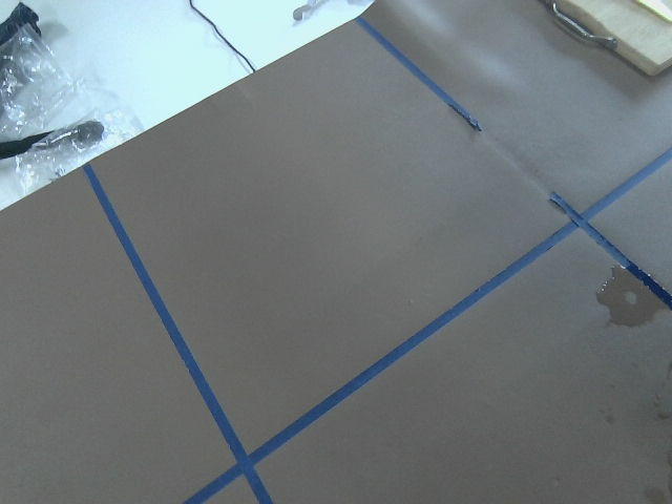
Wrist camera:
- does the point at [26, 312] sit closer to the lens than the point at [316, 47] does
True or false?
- True.
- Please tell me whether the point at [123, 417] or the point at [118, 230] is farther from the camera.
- The point at [118, 230].
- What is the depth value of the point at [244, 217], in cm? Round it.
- 54 centimetres.
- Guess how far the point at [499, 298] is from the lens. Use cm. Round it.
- 47 centimetres.
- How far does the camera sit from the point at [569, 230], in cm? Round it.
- 50 centimetres.
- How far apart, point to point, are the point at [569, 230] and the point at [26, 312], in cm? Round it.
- 57 centimetres.
